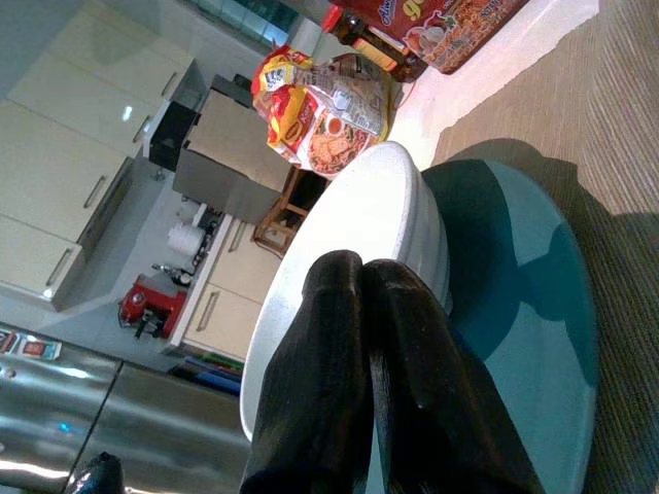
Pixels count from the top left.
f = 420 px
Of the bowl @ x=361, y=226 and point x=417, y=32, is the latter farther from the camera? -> yep
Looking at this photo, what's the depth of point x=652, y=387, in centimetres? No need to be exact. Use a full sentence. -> The estimated depth of point x=652, y=387 from the camera is 11 cm.
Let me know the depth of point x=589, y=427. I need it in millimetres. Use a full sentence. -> From the lens, point x=589, y=427 is about 99 mm away.
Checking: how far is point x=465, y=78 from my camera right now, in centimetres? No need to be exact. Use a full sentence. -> The z-distance from the camera to point x=465, y=78 is 32 cm.
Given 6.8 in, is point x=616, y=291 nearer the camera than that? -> yep
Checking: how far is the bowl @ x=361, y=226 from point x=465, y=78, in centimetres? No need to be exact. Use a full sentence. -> The distance of the bowl @ x=361, y=226 from point x=465, y=78 is about 16 cm.
